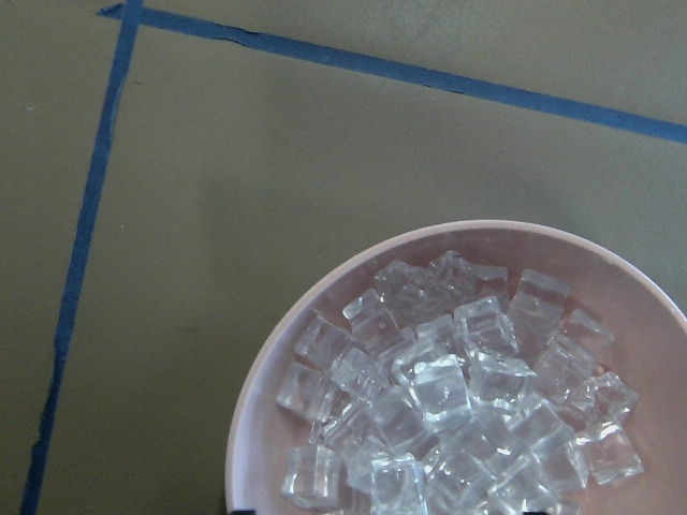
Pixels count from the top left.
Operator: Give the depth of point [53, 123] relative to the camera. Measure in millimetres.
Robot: 285 mm
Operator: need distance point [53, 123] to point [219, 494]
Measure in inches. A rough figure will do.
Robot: 9 in
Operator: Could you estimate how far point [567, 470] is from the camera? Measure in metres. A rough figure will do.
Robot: 0.24 m
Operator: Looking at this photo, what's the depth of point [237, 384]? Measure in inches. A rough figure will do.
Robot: 11 in
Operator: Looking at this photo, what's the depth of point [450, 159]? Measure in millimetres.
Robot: 288 mm
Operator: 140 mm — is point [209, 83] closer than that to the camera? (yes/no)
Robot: No
